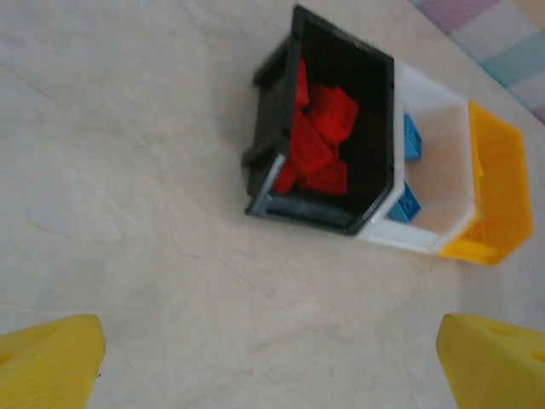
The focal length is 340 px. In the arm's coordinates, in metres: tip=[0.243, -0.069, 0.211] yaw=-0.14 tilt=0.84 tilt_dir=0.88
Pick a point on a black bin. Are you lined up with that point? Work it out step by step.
Black bin: pixel (271, 145)
Going straight down, the gripper lands at: (142, 302)
Error right in the picture ≈ 0.075 m
Error up in the picture ≈ 0.120 m
Picture right, in the arm's axes = (cos(yaw), sin(yaw)) = (cos(-0.14), sin(-0.14)) = (0.990, -0.140)
Picture up, in the arm's axes = (-sin(yaw), cos(yaw)) = (0.140, 0.990)
Move = error right × picture right + error up × picture up = 0.075 × (0.990, -0.140) + 0.120 × (0.140, 0.990) = (0.091, 0.108) m
Goal = tip + move = (0.243, -0.069) + (0.091, 0.108) = (0.334, 0.039) m
Distance to move = √(0.091² + 0.108²) = 0.141 m
Lined up (within 0.02 m)? 0.141 ≥ 0.02, so no
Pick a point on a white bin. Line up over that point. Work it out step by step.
White bin: pixel (443, 162)
Going straight down, the gripper lands at: (142, 302)
Error right in the picture ≈ 0.311 m
Error up in the picture ≈ 0.151 m
Picture right, in the arm's axes = (cos(yaw), sin(yaw)) = (cos(-0.14), sin(-0.14)) = (0.990, -0.140)
Picture up, in the arm's axes = (-sin(yaw), cos(yaw)) = (0.140, 0.990)
Move = error right × picture right + error up × picture up = 0.311 × (0.990, -0.140) + 0.151 × (0.140, 0.990) = (0.329, 0.106) m
Goal = tip + move = (0.243, -0.069) + (0.329, 0.106) = (0.572, 0.037) m
Distance to move = √(0.329² + 0.106²) = 0.346 m
Lined up before moving (within 0.02 m)? 0.346 ≥ 0.02, so no
